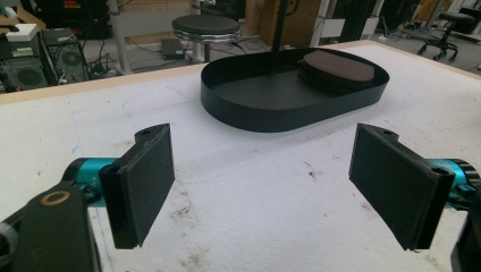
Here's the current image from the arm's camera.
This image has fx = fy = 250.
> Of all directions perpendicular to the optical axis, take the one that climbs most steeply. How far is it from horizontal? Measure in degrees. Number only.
53
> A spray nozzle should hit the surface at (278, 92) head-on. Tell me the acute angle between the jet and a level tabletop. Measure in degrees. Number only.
89
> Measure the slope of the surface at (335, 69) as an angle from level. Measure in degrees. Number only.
3
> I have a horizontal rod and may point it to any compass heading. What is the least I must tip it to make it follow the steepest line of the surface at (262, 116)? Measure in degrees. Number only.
88
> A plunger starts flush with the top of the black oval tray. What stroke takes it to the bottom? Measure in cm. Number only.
2.9
